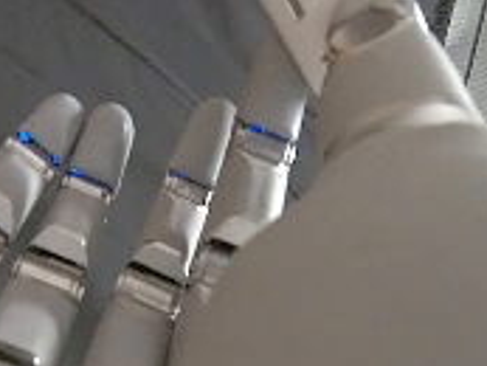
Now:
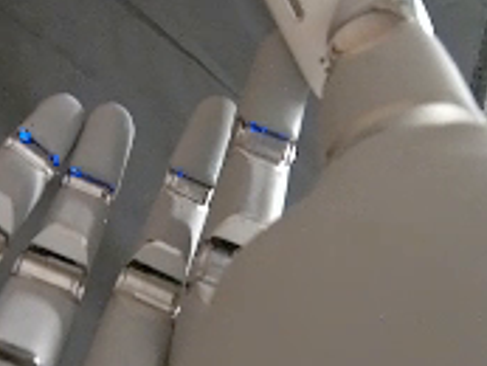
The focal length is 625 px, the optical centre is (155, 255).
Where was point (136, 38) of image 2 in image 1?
[85, 39]
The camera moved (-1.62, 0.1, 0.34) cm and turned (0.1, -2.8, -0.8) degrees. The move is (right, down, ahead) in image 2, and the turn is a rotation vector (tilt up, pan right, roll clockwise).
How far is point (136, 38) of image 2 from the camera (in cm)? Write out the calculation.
In image 1: (85, 39)
Lens distortion: small, but non-square pixels can throw off triangulation
Depth by eye: about 58.4 cm
